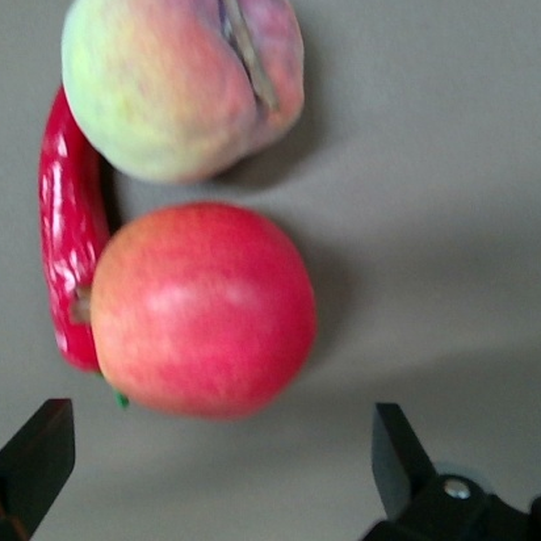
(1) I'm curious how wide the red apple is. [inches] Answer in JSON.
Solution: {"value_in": 2.9}
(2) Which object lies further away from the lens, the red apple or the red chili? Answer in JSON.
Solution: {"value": "red chili"}
